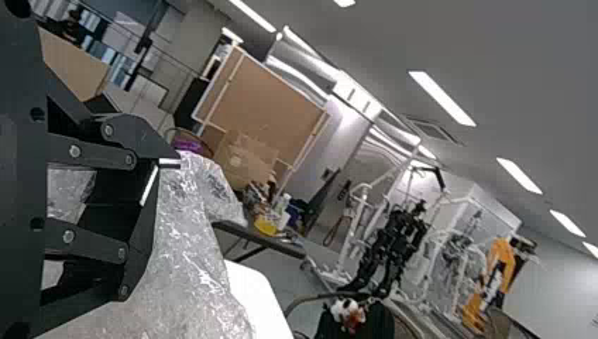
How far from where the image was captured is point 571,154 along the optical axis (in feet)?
11.545

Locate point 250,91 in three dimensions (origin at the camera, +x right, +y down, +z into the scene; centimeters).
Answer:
(-59.6, -85.8, 341.4)

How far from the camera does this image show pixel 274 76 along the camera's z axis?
3.491m

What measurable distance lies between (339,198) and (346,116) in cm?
138.4

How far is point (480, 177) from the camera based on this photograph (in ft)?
21.034

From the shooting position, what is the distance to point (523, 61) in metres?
2.525

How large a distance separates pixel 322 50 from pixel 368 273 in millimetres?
3471

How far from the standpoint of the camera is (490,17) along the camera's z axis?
2292 mm

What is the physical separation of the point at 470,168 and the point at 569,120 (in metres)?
3.458

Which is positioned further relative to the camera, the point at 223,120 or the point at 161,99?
the point at 161,99

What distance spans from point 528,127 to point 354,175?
7.865ft

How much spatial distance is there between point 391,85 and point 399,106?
75.2 centimetres

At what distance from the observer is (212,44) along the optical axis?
601.4cm

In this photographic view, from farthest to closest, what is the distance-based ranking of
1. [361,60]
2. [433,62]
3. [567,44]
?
[361,60]
[433,62]
[567,44]

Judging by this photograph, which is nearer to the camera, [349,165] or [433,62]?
[433,62]

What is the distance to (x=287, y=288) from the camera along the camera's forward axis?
2.938 meters

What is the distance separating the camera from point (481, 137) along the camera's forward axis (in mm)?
4520

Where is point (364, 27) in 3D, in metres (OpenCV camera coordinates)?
(0.692, -1.602, 3.478)

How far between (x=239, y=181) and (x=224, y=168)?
13.1cm

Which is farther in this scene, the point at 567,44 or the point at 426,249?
the point at 426,249

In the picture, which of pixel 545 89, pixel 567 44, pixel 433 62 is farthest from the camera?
pixel 433 62

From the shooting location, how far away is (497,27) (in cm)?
233.9

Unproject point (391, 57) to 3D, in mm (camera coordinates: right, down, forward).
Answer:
(1088, -1378, 3795)
